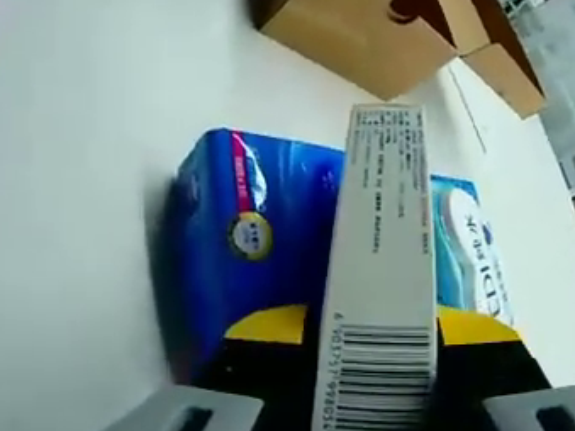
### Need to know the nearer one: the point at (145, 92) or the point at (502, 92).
point at (145, 92)

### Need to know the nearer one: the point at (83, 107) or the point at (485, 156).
point at (83, 107)

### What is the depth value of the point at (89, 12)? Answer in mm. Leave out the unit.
179

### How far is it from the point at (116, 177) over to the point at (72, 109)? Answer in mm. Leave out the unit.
46

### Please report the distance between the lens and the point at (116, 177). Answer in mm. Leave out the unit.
172

